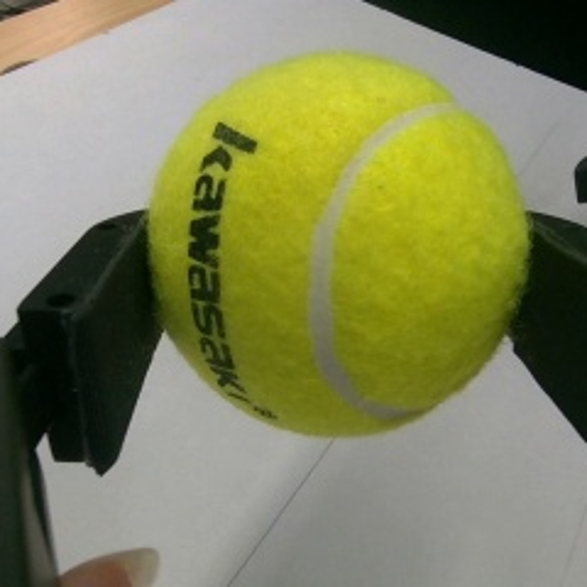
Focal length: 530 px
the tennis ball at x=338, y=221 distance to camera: 0.06 m
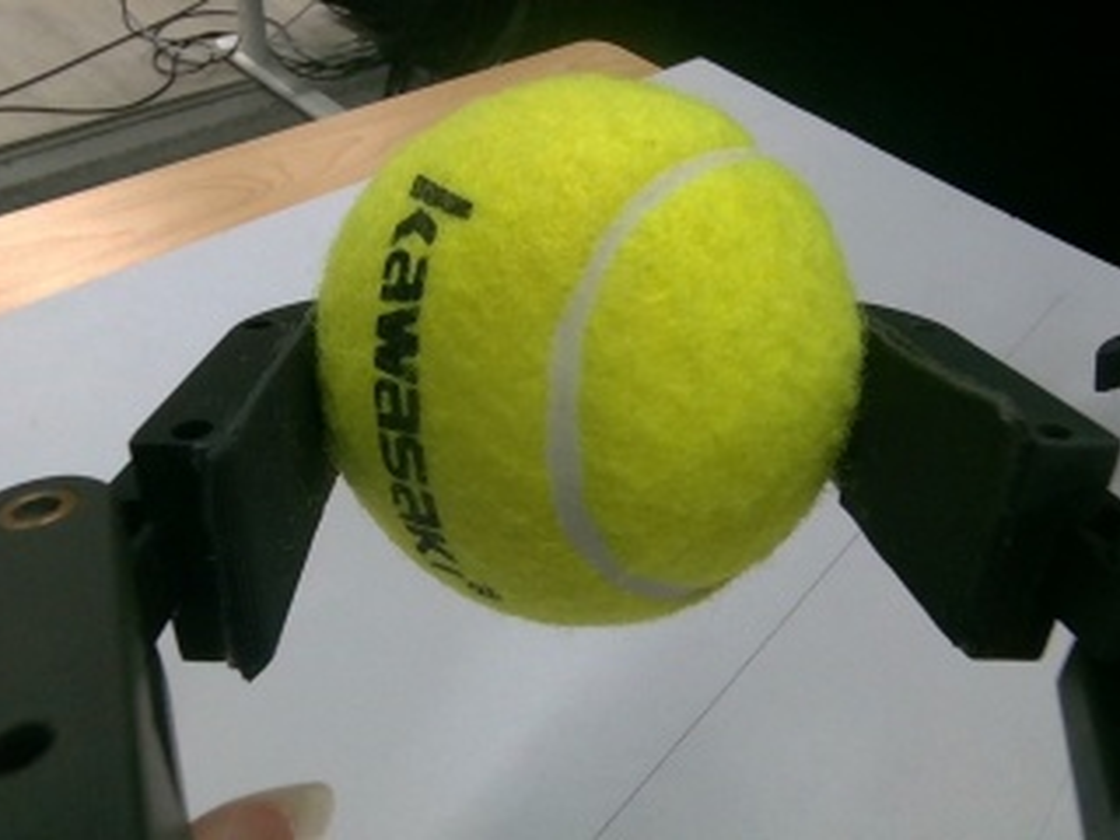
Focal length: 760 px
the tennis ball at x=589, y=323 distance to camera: 0.06 m
